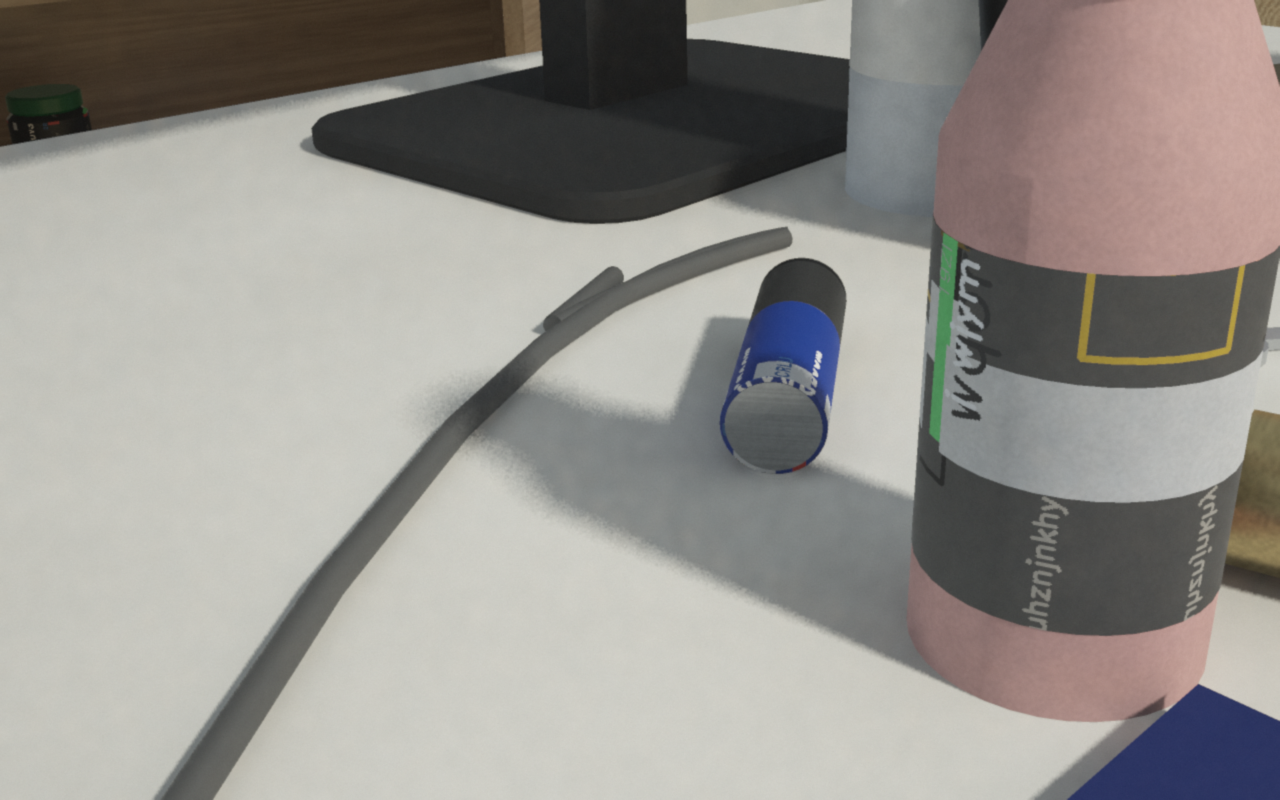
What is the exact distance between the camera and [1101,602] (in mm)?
188

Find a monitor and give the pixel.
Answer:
[608, 118]

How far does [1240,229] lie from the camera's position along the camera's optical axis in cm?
16.8

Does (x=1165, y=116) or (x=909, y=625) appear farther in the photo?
(x=909, y=625)

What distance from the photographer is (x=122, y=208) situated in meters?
0.446

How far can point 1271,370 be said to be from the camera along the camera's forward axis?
306 millimetres

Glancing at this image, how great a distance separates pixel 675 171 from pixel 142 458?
207 mm

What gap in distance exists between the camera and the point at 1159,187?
0.163 m

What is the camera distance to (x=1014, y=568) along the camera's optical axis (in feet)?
0.624

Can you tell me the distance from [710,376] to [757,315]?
22 mm

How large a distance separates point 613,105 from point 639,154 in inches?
2.90

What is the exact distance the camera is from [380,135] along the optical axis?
0.485 meters

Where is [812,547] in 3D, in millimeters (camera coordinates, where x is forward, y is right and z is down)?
(242, 31, 26)

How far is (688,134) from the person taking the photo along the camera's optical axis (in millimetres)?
474

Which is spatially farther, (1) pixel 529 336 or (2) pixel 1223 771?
(1) pixel 529 336

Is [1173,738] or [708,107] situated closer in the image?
[1173,738]

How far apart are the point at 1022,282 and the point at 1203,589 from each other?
0.182 ft

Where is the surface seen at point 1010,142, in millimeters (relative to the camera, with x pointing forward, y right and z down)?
(171, 46, -32)
